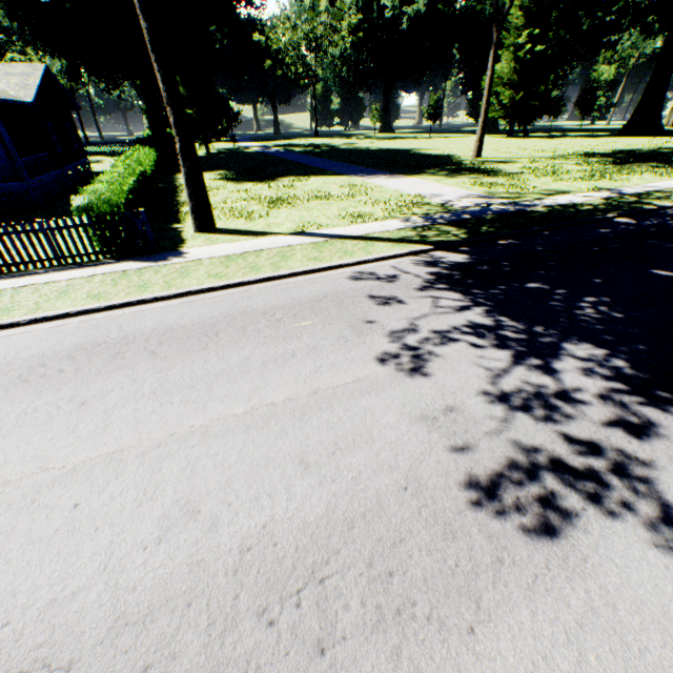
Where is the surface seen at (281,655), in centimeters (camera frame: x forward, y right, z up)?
(255, -42, -242)

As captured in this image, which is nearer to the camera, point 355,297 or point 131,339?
point 131,339

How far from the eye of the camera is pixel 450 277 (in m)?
8.41

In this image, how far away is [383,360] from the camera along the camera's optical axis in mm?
5621

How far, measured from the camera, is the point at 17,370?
566cm

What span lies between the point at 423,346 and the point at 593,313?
3741mm

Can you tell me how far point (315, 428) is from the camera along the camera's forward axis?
4.41m

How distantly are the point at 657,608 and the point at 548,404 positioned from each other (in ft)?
7.67

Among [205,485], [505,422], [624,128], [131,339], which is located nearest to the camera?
[205,485]

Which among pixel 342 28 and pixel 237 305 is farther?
pixel 342 28

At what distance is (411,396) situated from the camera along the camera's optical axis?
4871mm

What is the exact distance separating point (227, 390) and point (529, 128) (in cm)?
9418

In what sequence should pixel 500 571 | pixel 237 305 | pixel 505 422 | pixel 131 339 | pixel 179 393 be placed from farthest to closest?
1. pixel 237 305
2. pixel 131 339
3. pixel 179 393
4. pixel 505 422
5. pixel 500 571

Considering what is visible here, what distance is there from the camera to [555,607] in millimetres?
2781

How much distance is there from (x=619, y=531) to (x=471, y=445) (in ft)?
4.93

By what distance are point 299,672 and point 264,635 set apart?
1.19 feet

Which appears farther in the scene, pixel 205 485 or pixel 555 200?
pixel 555 200

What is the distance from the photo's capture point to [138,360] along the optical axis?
229 inches

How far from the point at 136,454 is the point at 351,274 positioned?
619 centimetres

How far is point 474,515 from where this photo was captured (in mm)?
3420

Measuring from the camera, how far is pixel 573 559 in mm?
3068

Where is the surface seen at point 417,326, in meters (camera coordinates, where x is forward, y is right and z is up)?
(6.48, 1.57, 0.19)

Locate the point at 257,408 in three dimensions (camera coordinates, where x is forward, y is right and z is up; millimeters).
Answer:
(4746, -1120, -1016)
